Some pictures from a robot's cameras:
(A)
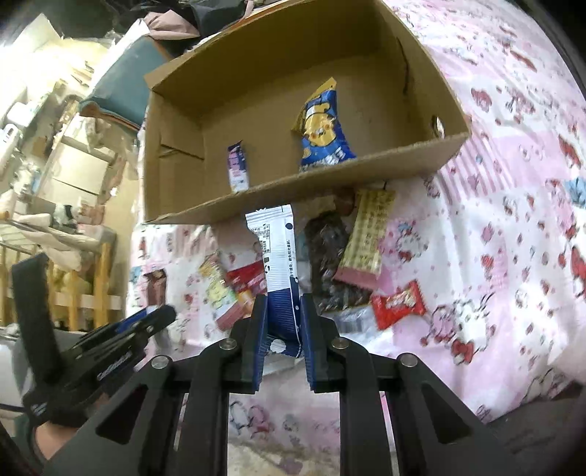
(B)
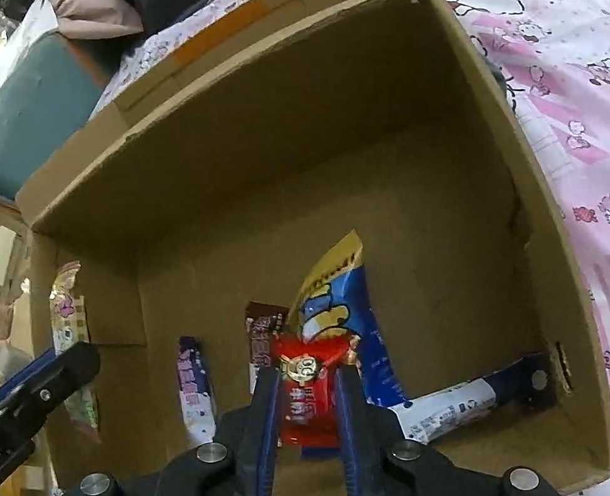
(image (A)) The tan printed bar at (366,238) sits 175 mm from the camera.
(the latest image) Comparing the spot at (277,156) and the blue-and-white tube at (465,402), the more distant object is the spot at (277,156).
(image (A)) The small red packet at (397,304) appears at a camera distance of 156 mm.
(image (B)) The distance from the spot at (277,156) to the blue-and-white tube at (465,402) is 168 mm.
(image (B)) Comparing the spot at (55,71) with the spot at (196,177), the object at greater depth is the spot at (55,71).
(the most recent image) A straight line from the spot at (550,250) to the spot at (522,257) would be 62 mm long.
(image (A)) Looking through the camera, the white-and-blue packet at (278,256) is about 123 mm away.
